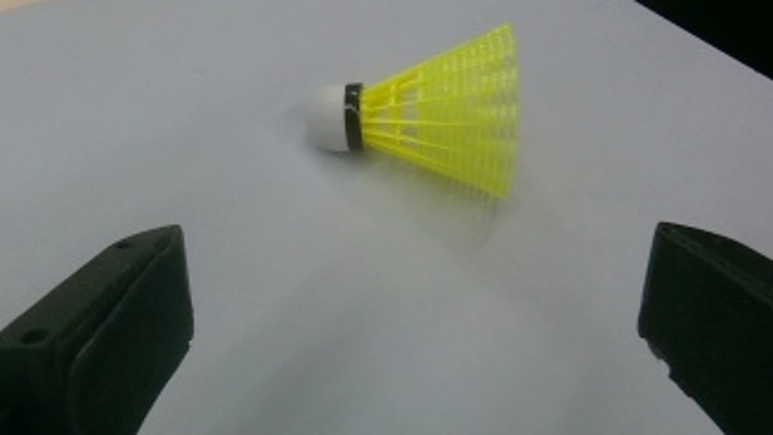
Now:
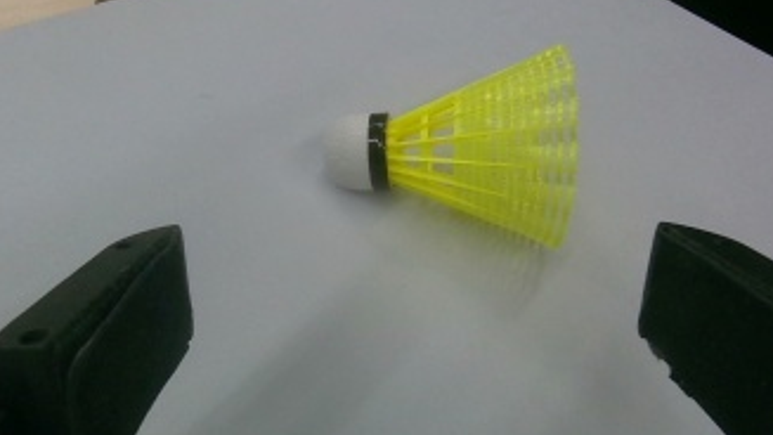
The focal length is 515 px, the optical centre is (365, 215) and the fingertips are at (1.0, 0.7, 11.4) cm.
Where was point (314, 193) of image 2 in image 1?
[296, 156]
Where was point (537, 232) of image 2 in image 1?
[488, 183]
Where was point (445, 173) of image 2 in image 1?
[410, 134]
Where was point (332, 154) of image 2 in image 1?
[312, 119]
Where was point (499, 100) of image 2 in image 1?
[455, 70]
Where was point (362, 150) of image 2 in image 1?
[339, 115]
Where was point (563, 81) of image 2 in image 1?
[506, 53]
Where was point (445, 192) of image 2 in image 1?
[411, 151]
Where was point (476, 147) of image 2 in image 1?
[435, 110]
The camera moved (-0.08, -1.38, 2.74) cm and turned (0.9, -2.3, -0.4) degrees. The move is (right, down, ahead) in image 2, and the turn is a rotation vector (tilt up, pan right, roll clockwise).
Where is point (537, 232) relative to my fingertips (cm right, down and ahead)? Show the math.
Match in image 1: (488, 183)
Lens distortion: small
With the camera's turn undone = (488, 183) rotated by (-0.9, 2.3, 0.4) degrees = (510, 192)
Parallax in y = 192 - 232 = -40 px
Pixels from centre = 192 - 215 = -23 px
Depth = (focal length × move down - pixels from centre × move ahead) / parallax = (515 × (-1.38) - (-23) × 2.74) / (-40) = (-710.7 - (-63.02)) / (-40) = -647.68 / (-40) = 16.2 cm
Right of the camera = (x - centre x) × depth / focal length = (537 - 365) × 16.2 / 515 = 5.4 cm
Down from the camera = (y - centre y) × depth / focal length = (232 - 215) × 16.2 / 515 = 0.5 cm
From the fingertips = (right, down, depth) - fingertips = (5.4, 0.5, 16.2) - (1.0, 0.7, 11.4) = (4.4, -0.2, 4.8) cm
Is that point where the fingertips would close? no
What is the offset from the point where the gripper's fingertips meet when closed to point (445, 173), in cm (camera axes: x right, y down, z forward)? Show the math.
Match in image 1: (410, 134)
Lens distortion: small
With the camera's turn undone = (410, 134) rotated by (-0.9, 2.3, 0.4) degrees = (431, 142)
Parallax in y = 142 - 173 = -31 px
Pixels from centre = 142 - 215 = -73 px
Depth = (focal length × move down - pixels from centre × move ahead) / parallax = (515 × (-1.38) - (-73) × 2.74) / (-31) = (-710.7 - (-200.02)) / (-31) = -510.68 / (-31) = 16.5 cm
Right of the camera = (x - centre x) × depth / focal length = (445 - 365) × 16.5 / 515 = 2.6 cm
Down from the camera = (y - centre y) × depth / focal length = (173 - 215) × 16.5 / 515 = -1.3 cm
From the fingertips = (right, down, depth) - fingertips = (2.6, -1.3, 16.5) - (1.0, 0.7, 11.4) = (1.6, -2.0, 5.1) cm
Is that point where the fingertips would close? no
